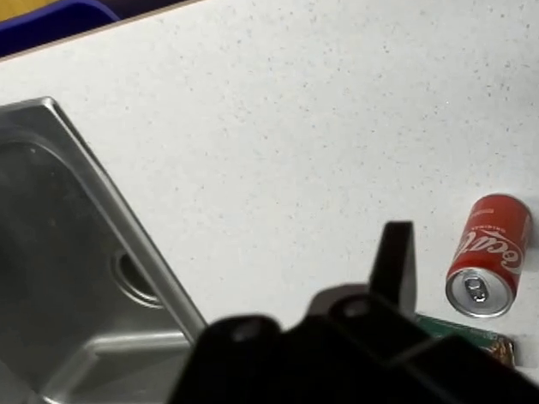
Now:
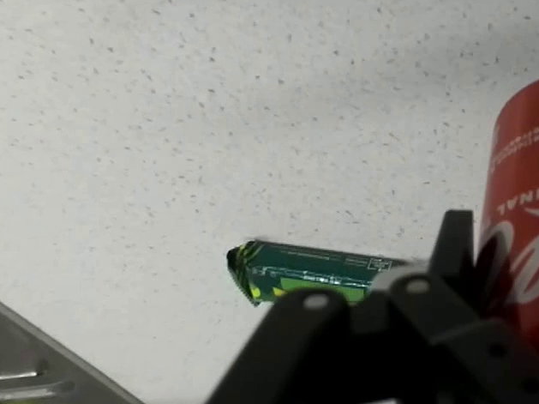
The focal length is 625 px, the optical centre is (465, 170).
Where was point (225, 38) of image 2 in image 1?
[443, 203]
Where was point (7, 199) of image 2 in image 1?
[271, 273]
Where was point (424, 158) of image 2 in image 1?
[531, 274]
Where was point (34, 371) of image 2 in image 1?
hidden
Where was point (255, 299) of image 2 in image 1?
hidden
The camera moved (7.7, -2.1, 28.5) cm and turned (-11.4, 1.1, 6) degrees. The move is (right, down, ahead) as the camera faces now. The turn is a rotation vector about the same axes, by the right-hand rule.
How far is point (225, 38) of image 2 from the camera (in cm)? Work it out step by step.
Match in image 1: (443, 203)
Lens distortion: small
With the camera's turn undone = (443, 203) rotated by (11.4, -1.1, -6) degrees = (428, 81)
Parallax in x = 428 - 225 = 203 px
Pixels from centre = 428 - 465 = -37 px
Depth = (focal length · move right - pixels from centre · move ahead) / parallax = (625 · 7.7 - (-37) · 28.5) / 203 = (4812.5 - (-1054.5)) / 203 = 5867 / 203 = 28.9 cm
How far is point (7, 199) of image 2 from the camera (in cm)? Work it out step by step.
Match in image 1: (271, 273)
Lens distortion: small
With the camera's turn undone = (271, 273) rotated by (11.4, -1.1, -6) degrees = (266, 168)
Parallax in x = 266 - 7 = 259 px
Pixels from centre = 266 - 465 = -199 px
Depth = (focal length · move right - pixels from centre · move ahead) / parallax = (625 · 7.7 - (-199) · 28.5) / 259 = (4812.5 - (-5671.5)) / 259 = 10484 / 259 = 40.5 cm
